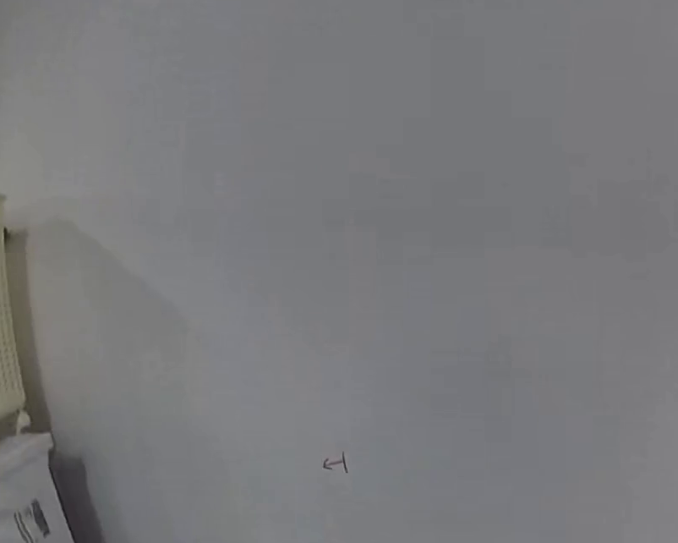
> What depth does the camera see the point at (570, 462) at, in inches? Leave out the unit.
26.3
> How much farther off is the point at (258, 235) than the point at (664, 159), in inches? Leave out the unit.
7.2
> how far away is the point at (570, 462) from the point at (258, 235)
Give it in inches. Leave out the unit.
25.3
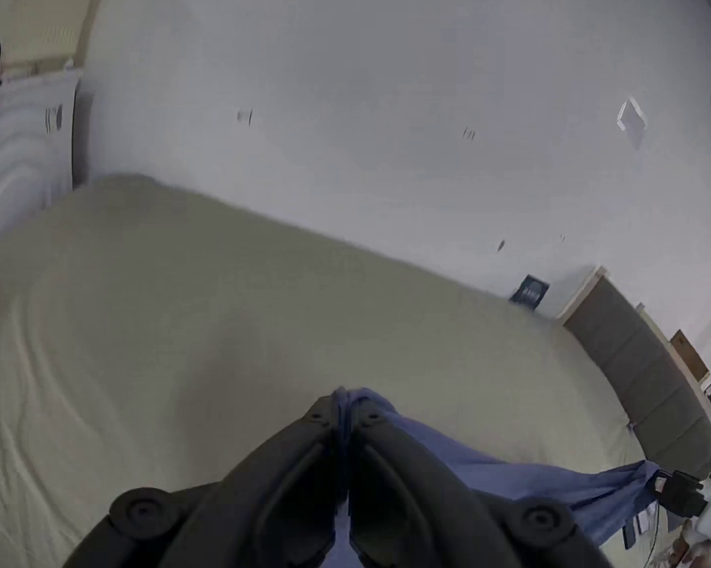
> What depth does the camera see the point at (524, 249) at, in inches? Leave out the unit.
39.3
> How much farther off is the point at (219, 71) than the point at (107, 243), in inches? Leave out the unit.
5.4
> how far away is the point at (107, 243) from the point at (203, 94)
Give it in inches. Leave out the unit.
20.0
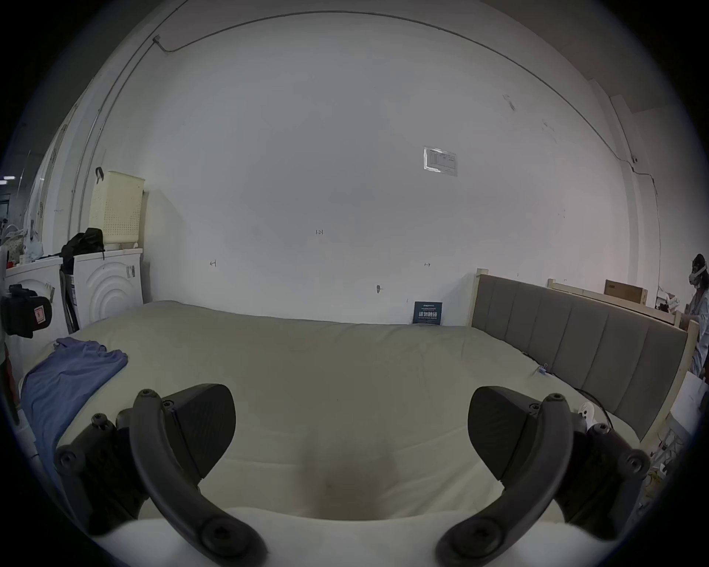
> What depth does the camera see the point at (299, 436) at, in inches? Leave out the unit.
13.4
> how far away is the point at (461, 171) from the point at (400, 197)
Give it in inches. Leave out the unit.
18.3
